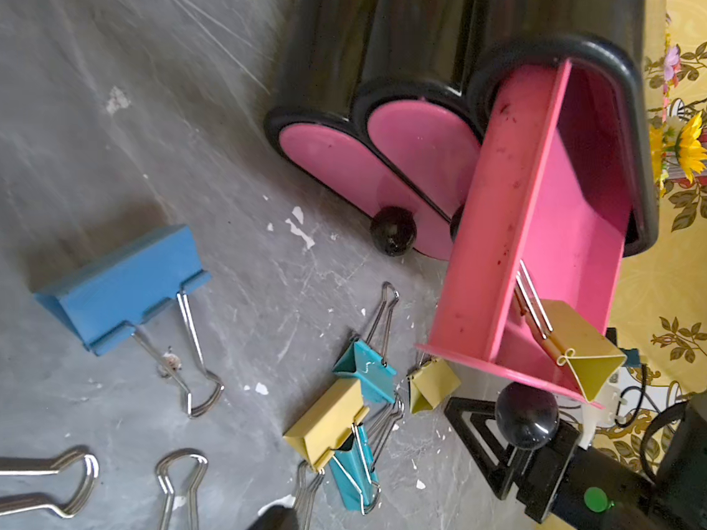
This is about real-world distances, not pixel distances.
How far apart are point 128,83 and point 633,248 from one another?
283mm

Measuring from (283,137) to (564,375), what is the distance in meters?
0.174

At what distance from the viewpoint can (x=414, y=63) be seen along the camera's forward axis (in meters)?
0.171

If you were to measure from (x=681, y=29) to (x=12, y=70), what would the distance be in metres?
0.719

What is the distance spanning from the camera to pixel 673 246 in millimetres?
667

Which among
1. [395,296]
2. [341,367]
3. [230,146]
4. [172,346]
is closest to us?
[172,346]

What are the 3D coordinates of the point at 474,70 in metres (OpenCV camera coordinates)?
(0.047, -0.069, 0.156)

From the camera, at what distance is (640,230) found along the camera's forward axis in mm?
222

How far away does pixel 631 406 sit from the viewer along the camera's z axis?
0.620m

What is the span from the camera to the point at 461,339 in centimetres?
13.1

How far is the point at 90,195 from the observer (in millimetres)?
188

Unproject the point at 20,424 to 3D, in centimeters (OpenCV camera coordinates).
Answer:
(-11.1, 5.3, 16.9)

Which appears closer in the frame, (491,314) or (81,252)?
(491,314)

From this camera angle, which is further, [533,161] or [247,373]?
[247,373]

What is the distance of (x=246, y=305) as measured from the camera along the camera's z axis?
235 millimetres

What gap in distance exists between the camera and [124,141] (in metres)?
0.197

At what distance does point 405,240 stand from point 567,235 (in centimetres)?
10.6

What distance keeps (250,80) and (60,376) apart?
153 mm

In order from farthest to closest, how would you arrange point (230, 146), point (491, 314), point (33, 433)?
point (230, 146), point (33, 433), point (491, 314)

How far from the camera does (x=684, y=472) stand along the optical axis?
21.5 centimetres

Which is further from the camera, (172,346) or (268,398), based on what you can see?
(268,398)

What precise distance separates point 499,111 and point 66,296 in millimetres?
162

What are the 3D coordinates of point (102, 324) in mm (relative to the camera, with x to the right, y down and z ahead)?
(-88, 21, 174)
